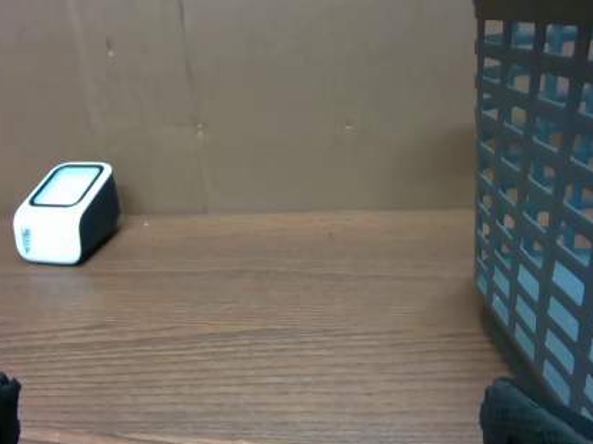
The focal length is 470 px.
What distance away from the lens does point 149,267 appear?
516 mm

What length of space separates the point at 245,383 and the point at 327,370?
6.5 centimetres

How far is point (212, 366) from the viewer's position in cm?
36.9

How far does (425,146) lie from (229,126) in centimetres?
24.9

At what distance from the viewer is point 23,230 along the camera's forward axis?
51.3cm

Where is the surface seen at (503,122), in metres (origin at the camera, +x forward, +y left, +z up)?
(0.299, -0.128, 0.062)

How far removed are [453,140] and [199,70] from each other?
32.7 centimetres

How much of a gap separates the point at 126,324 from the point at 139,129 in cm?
29.6

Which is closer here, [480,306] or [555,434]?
[555,434]

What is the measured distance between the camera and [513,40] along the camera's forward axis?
271 millimetres

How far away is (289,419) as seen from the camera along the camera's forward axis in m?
0.32

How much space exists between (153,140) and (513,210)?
46.7cm

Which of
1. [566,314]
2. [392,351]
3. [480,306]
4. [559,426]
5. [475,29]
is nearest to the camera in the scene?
[559,426]

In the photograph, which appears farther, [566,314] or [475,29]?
[475,29]

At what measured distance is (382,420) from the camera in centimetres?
31.8

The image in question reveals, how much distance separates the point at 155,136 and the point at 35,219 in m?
0.19

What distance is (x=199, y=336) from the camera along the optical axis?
0.40m

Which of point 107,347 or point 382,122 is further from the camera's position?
point 382,122

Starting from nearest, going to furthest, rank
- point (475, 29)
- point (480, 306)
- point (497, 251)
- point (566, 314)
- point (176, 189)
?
point (566, 314) → point (497, 251) → point (480, 306) → point (475, 29) → point (176, 189)

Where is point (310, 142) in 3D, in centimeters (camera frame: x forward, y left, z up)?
(60.3, -1.7, 10.3)

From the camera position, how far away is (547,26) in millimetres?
243

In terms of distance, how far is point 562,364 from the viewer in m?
0.27

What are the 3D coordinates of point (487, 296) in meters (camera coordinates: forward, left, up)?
(0.364, -0.146, -0.057)
